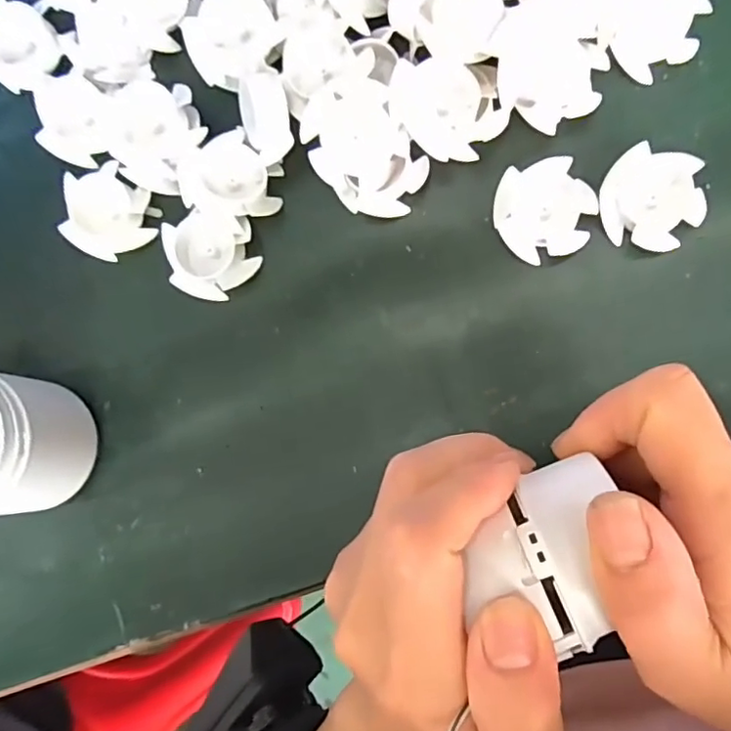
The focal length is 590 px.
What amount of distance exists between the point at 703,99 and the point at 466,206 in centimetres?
10.6

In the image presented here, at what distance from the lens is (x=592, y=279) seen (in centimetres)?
24.1

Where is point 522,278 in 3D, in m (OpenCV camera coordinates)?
(0.069, -0.036, 0.248)

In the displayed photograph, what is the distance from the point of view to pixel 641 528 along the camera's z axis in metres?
0.124

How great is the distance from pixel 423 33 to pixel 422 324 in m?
0.111

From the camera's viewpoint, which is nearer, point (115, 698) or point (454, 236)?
point (454, 236)

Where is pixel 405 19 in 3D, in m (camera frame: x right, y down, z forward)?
(0.019, -0.130, 0.238)

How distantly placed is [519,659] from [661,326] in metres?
0.160

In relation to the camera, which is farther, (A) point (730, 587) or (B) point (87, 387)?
(B) point (87, 387)

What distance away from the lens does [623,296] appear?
238mm

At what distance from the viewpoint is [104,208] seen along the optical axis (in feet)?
0.957

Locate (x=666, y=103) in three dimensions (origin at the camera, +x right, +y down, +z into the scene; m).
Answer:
(0.129, -0.109, 0.242)

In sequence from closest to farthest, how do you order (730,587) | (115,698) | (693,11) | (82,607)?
(730,587) < (693,11) < (82,607) < (115,698)

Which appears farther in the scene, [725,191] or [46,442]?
[46,442]

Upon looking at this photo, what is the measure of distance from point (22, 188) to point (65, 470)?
5.14 inches

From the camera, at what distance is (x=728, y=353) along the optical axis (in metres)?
0.226

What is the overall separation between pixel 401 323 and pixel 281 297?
5.7 cm

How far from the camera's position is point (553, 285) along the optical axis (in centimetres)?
24.5

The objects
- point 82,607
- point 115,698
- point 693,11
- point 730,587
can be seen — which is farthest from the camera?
point 115,698

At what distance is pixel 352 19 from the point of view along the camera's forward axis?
256 mm

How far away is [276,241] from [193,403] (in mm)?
83

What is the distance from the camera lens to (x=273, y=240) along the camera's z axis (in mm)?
280

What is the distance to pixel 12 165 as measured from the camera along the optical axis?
0.305 m
